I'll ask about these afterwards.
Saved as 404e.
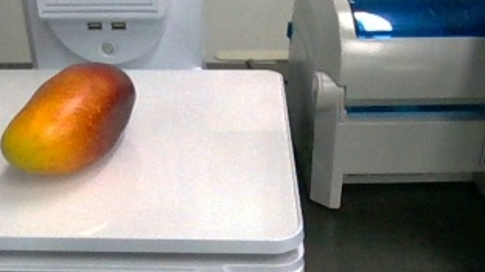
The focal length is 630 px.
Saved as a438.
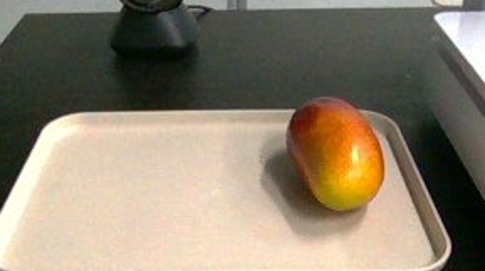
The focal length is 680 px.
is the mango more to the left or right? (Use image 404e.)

left

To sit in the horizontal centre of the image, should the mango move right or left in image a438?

left

